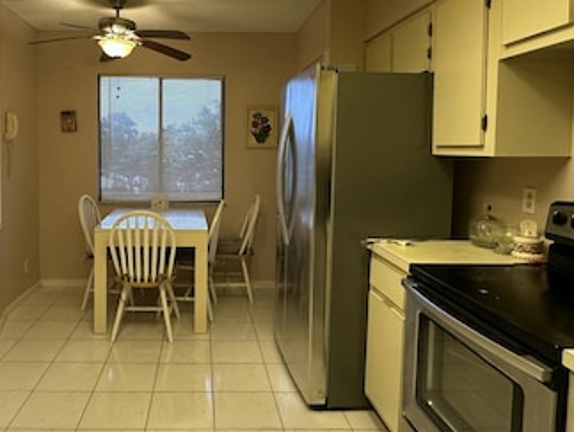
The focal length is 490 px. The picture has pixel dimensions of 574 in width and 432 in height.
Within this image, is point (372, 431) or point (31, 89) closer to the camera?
point (372, 431)

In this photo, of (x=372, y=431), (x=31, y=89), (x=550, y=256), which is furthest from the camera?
(x=31, y=89)

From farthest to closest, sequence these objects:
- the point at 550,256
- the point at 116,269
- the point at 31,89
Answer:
the point at 31,89
the point at 116,269
the point at 550,256

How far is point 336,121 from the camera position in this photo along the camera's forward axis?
93.1 inches

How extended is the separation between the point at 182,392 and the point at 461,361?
1.56m

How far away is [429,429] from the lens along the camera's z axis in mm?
1834

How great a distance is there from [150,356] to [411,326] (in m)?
1.78

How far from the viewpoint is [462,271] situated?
1.90m

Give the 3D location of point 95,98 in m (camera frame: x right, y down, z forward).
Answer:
(-1.81, -1.10, 4.26)

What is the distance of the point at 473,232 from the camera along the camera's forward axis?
247cm

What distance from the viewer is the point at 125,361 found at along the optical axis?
2955mm

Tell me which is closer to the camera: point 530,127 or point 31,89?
point 530,127

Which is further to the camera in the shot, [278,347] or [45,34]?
[45,34]

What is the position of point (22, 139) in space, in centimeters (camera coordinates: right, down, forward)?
(-222, -64, 372)

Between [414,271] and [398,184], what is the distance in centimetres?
65

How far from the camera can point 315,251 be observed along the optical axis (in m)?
2.52

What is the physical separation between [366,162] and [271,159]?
7.47 feet

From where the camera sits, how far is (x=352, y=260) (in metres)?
2.50

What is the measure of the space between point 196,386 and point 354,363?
34.1 inches

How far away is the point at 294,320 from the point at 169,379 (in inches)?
30.8

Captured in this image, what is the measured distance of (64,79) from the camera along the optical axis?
4.18 metres

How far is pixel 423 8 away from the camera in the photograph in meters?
2.55

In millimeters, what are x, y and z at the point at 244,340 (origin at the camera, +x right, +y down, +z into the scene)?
(-323, 838, 3423)
